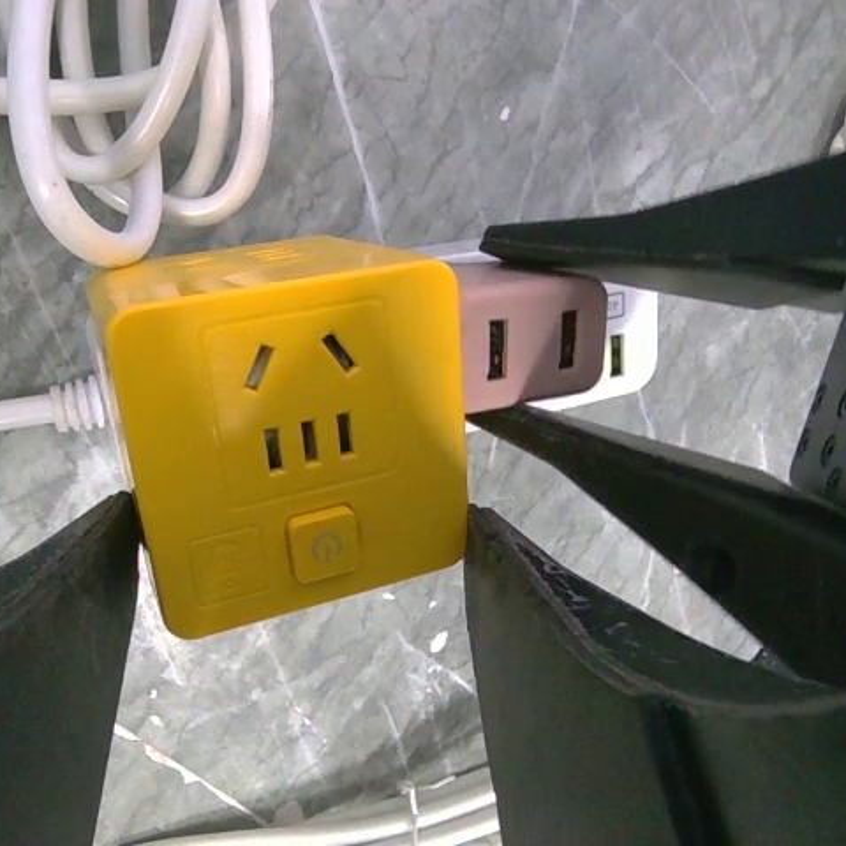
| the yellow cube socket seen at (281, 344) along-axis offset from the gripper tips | 0.6 centimeters |
